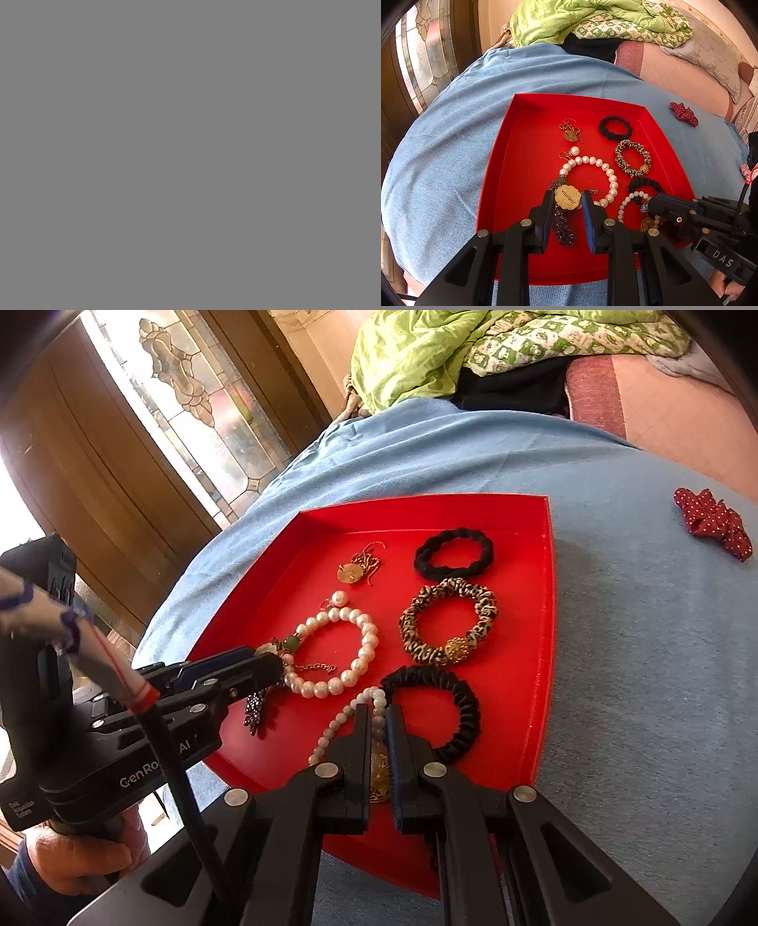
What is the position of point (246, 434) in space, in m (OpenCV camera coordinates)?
(-0.421, -0.665, 0.719)

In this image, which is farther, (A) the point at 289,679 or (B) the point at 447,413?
(B) the point at 447,413

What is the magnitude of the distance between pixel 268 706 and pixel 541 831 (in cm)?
17.1

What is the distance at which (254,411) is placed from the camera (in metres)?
0.693

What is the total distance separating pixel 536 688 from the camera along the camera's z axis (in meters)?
0.127

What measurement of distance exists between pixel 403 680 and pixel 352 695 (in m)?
0.032

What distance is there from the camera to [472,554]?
197mm

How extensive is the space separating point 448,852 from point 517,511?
21.4 cm

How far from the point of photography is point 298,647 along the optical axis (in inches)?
7.84

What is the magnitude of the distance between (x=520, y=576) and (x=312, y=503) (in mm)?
282

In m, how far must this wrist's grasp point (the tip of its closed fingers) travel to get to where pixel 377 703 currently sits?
0.008

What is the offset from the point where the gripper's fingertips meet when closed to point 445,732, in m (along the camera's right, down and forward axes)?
(0.033, 0.009, 0.002)

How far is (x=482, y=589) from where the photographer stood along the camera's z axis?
0.538 feet

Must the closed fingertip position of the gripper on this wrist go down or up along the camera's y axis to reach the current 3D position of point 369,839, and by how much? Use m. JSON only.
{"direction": "down", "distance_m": 0.059}

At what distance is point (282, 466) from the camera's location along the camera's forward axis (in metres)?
0.861

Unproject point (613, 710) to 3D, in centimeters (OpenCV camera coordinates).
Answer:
(12.0, 3.7, 10.5)

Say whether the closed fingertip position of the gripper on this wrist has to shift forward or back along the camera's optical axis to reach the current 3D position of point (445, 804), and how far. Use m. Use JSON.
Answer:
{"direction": "back", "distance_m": 0.065}

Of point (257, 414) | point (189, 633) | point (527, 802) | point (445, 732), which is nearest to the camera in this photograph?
point (527, 802)

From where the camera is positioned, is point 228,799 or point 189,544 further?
point 189,544

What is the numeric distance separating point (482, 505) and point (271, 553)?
0.626ft

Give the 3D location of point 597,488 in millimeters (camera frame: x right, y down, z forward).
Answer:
(227, -151, 201)

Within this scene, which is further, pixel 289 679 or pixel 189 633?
pixel 189 633

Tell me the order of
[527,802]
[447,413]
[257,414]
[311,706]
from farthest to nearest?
[257,414] > [447,413] > [311,706] > [527,802]

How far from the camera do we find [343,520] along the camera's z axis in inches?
10.39

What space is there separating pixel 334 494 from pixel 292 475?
222 mm

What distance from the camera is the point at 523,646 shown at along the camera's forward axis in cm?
14.3

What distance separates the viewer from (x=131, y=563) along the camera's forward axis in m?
0.604
